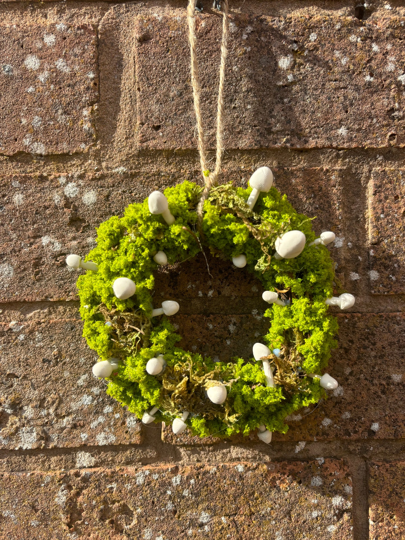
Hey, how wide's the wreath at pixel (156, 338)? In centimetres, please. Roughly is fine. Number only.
14

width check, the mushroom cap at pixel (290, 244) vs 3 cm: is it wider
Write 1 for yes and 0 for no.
0

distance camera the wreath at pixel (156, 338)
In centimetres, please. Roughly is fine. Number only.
21

